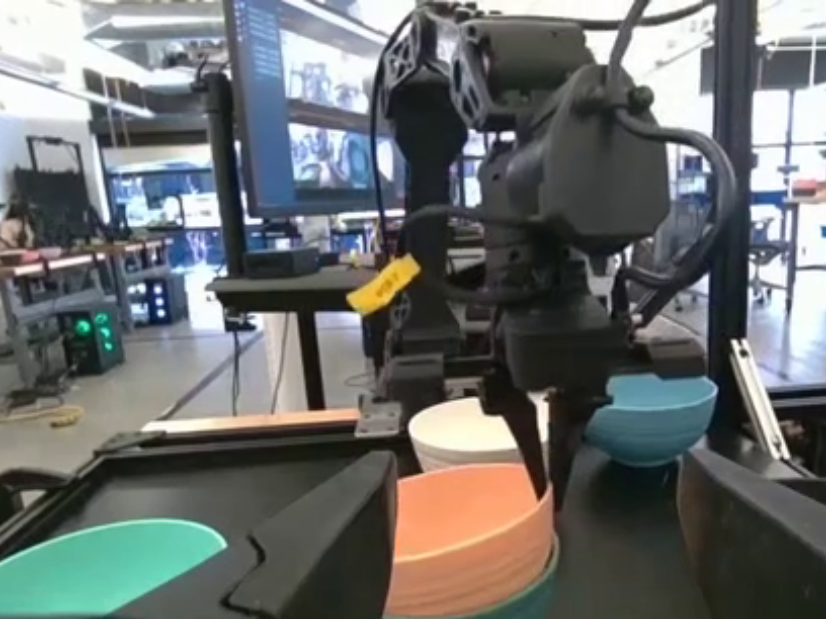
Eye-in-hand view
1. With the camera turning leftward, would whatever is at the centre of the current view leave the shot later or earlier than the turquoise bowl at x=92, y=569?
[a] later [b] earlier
[b]
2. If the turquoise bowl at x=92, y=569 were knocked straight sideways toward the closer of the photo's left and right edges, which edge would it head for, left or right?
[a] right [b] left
[b]
